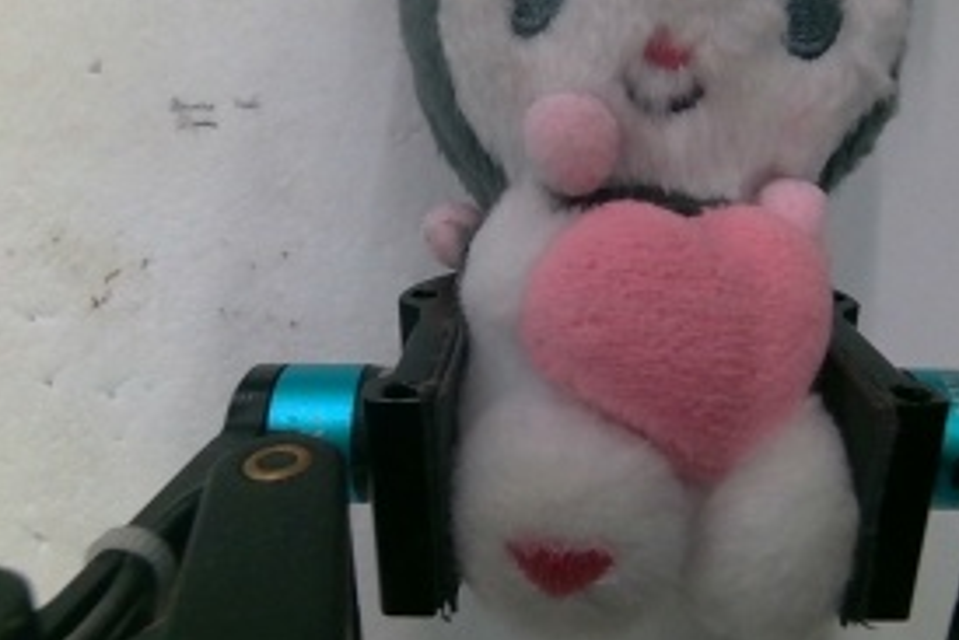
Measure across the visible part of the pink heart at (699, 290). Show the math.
Physical size: about 2.1 cm
Endpoints: (610, 415), (759, 207)
Apparent size = sqrt((759 - 610)^2 + (415 - 207)^2) = 256 px
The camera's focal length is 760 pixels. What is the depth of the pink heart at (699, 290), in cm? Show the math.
Depth = focal length * physical size / apparent size = 760 * 2.1 / 256 = 6.2 cm
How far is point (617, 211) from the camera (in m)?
0.062
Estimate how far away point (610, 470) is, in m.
0.062
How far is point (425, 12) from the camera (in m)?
0.083
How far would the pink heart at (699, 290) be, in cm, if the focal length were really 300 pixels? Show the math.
Depth = focal length * physical size / apparent size = 300 * 2.1 / 256 = 2.5 cm
